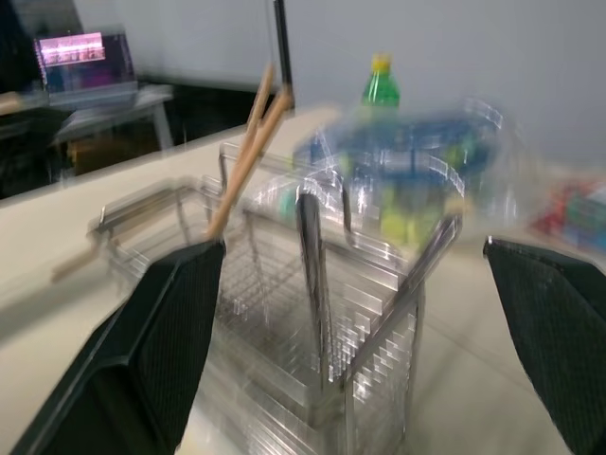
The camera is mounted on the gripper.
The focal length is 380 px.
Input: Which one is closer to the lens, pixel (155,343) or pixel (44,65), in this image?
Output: pixel (155,343)
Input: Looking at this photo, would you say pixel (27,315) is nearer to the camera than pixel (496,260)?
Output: No
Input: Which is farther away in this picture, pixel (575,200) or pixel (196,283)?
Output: My answer is pixel (575,200).
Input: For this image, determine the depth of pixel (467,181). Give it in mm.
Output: Somewhere near 418 millimetres.
